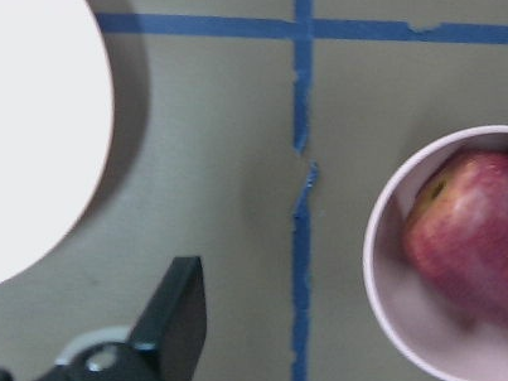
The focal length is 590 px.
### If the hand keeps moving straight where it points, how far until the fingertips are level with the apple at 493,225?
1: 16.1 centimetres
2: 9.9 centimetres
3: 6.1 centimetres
2

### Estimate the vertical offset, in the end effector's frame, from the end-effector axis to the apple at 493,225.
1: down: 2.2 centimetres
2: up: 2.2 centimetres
1

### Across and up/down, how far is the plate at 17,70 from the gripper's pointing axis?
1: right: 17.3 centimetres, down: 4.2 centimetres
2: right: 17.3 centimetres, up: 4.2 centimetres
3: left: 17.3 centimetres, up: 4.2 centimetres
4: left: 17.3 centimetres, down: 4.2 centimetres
3

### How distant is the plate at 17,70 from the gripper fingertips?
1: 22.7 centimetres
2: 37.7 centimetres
1

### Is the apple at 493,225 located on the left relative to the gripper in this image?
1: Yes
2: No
2

